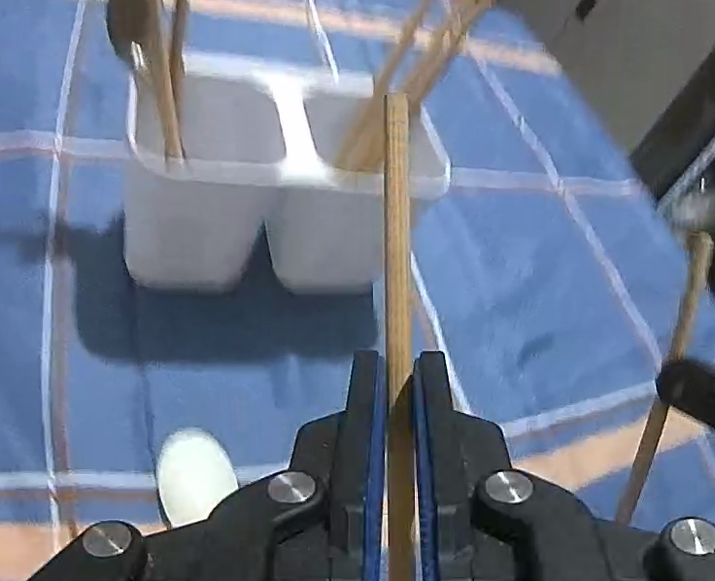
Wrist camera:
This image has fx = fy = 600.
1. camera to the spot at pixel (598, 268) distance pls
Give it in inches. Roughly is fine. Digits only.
18
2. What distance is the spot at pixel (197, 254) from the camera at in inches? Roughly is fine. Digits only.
11
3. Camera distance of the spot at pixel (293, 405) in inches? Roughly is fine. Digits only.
12
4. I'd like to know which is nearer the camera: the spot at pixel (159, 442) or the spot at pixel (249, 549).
spot at pixel (249, 549)
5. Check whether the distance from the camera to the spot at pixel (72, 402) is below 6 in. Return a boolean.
false
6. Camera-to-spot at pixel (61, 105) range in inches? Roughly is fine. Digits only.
14
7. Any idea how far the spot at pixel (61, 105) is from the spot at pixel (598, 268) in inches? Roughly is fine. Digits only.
16
